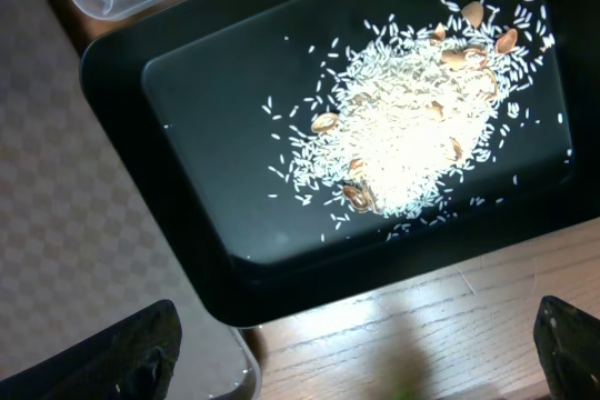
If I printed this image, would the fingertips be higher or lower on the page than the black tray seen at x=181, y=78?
lower
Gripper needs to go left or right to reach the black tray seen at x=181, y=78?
left
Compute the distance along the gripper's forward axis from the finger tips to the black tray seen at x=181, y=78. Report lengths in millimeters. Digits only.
164
